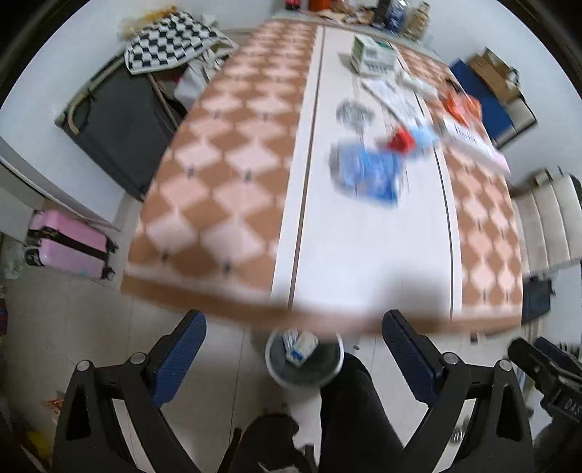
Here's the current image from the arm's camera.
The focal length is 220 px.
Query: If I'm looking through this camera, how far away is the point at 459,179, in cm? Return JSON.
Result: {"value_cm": 30.1}
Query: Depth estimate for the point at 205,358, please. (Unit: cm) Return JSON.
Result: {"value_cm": 84.7}
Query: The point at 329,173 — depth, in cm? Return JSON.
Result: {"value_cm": 28.3}
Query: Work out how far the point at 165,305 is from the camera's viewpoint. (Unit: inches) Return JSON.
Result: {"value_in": 9.1}
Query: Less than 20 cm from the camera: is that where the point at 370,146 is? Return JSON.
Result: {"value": false}
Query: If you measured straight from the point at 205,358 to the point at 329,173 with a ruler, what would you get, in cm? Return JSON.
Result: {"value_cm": 92.7}
